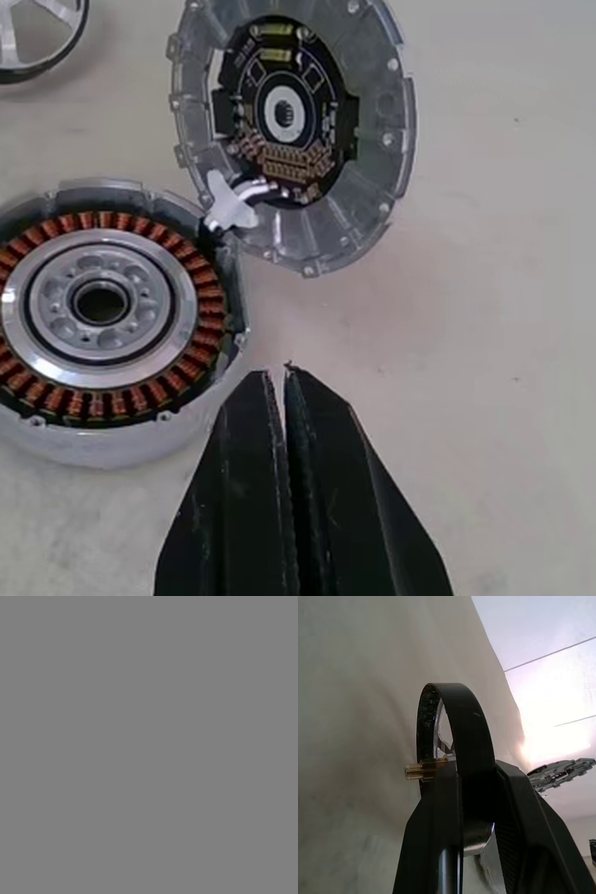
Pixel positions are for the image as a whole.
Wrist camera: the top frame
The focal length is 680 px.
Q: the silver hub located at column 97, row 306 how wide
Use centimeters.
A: around 5.7 cm
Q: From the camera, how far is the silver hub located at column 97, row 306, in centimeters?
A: around 20.5 cm
